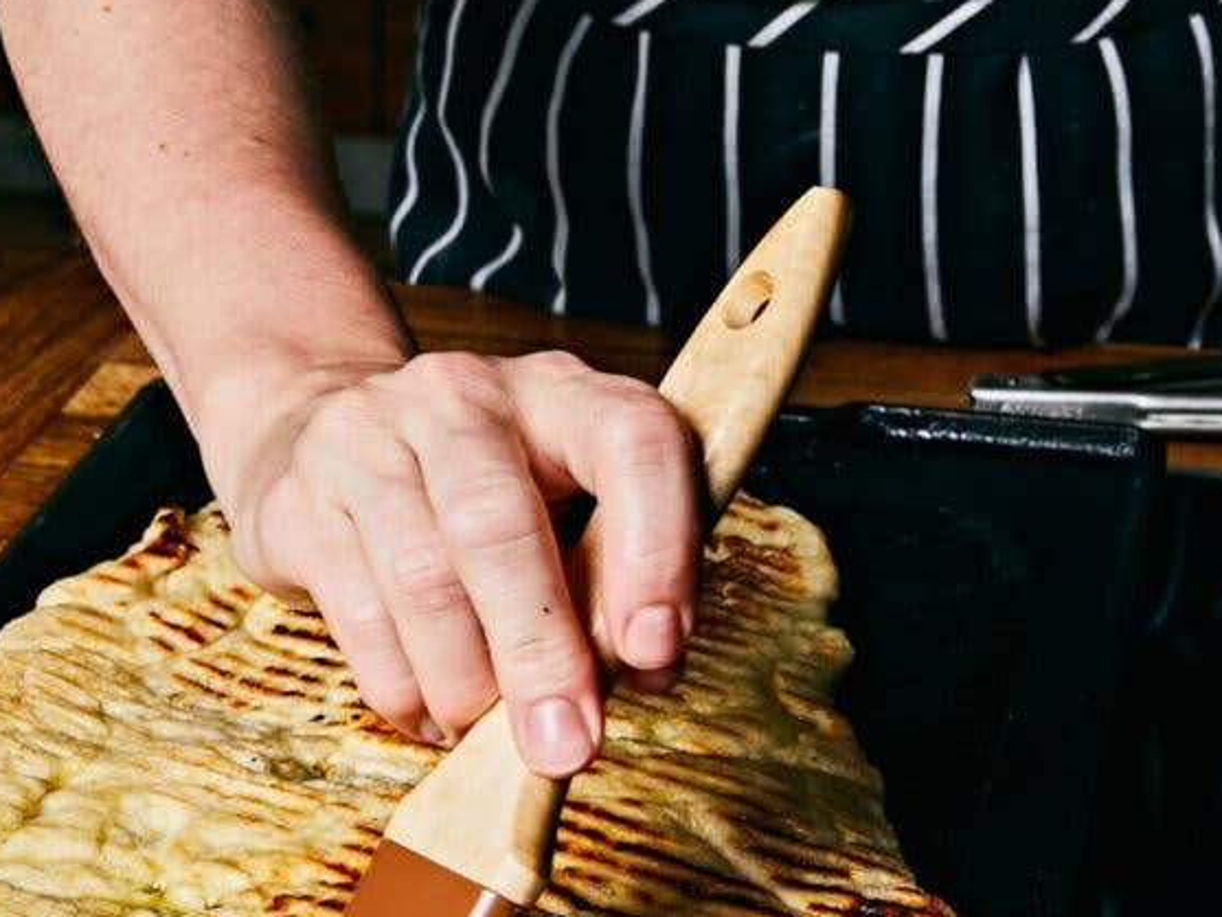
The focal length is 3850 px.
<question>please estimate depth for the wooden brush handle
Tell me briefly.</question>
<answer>I'd estimate 876 millimeters.</answer>
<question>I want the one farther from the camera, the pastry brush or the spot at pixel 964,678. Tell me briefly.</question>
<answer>The more distant is the spot at pixel 964,678.</answer>
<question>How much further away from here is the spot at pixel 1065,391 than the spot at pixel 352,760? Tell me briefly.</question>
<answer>About 214 millimeters.</answer>
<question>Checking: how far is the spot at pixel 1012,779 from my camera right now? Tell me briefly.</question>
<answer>Close to 1026 millimeters.</answer>
